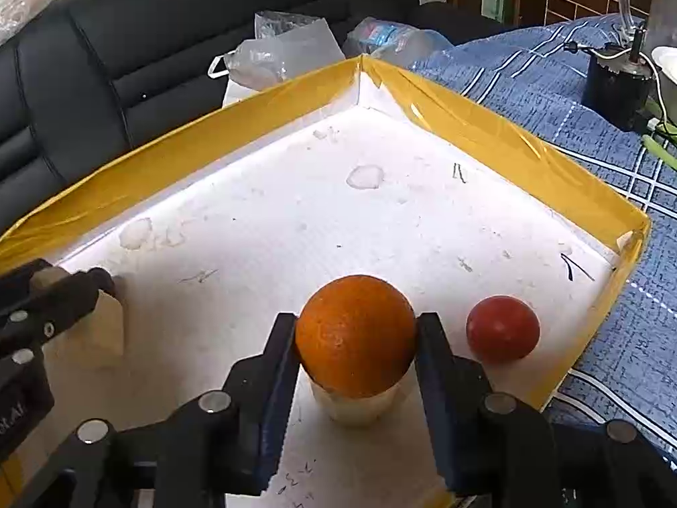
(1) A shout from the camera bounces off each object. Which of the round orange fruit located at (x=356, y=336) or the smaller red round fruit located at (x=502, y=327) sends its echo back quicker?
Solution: The round orange fruit
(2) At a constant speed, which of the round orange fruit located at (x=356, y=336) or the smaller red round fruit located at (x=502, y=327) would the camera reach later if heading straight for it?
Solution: The smaller red round fruit
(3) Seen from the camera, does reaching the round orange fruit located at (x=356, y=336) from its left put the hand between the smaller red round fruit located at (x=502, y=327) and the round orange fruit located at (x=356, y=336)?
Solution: No
